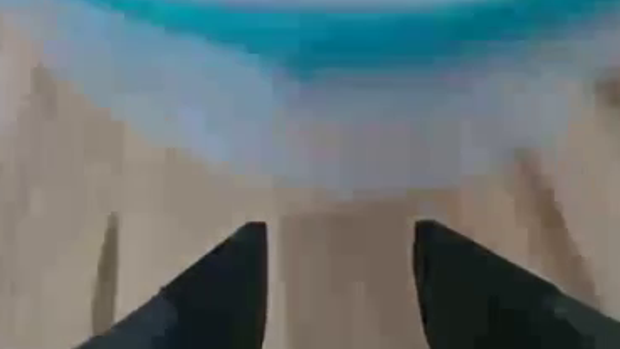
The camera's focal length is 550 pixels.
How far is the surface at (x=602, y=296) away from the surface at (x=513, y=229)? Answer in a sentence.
My estimate is 2.6 cm.
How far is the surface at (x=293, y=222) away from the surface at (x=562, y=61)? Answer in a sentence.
My estimate is 9.6 cm.
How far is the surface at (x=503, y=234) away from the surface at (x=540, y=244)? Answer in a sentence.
My estimate is 0.9 cm.
